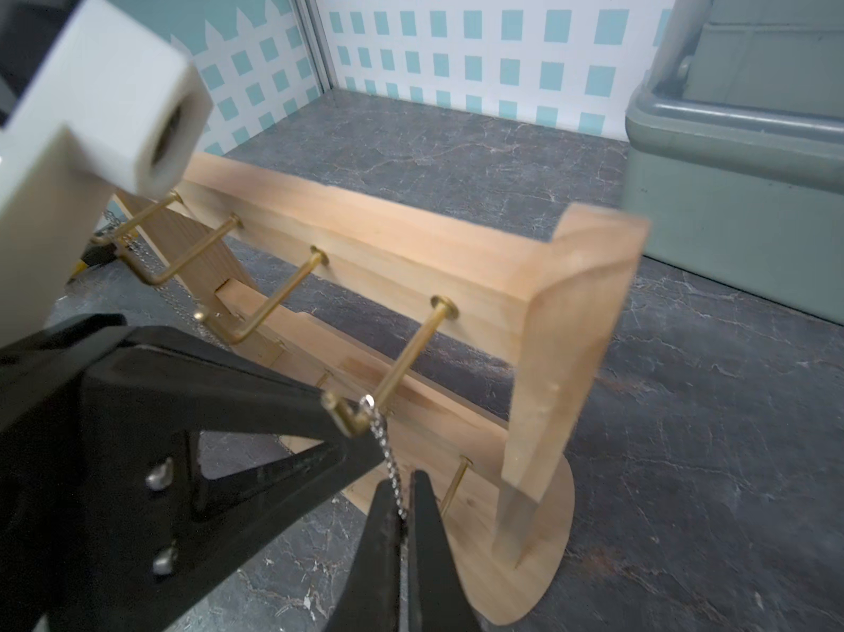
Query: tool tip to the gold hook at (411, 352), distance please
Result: Roughly 4.8 centimetres.
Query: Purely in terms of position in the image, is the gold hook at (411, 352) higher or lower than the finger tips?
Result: Higher.
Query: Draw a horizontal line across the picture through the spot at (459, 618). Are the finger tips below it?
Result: No.
